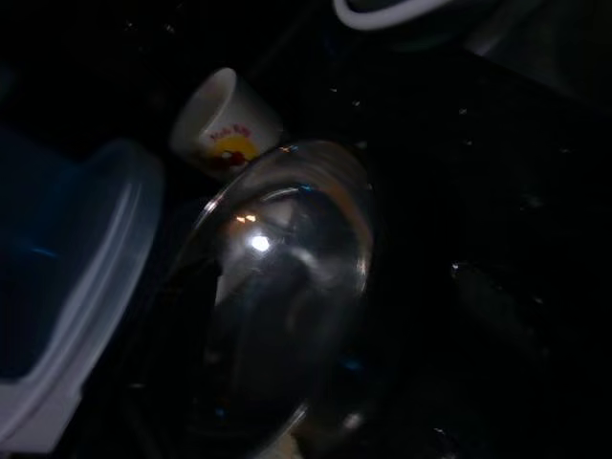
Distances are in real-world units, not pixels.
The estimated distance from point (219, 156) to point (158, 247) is 0.09 metres.
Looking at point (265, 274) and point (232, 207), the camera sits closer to point (265, 274).
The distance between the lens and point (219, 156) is 0.32 metres.
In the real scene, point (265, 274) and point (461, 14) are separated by 0.22 metres, point to point.
